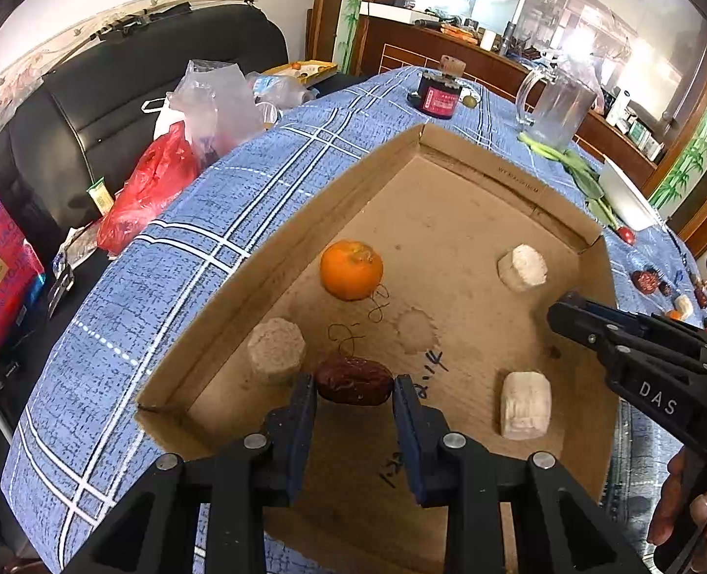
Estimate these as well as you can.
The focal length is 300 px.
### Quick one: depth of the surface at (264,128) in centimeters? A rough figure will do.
67 cm

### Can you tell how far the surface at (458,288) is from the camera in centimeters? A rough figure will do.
18 cm

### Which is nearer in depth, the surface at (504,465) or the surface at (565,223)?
the surface at (504,465)

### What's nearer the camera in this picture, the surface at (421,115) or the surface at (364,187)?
the surface at (364,187)

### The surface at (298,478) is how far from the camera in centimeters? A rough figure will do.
7 cm

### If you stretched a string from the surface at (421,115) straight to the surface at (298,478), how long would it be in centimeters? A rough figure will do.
39 cm

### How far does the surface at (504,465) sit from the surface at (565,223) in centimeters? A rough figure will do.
25 cm

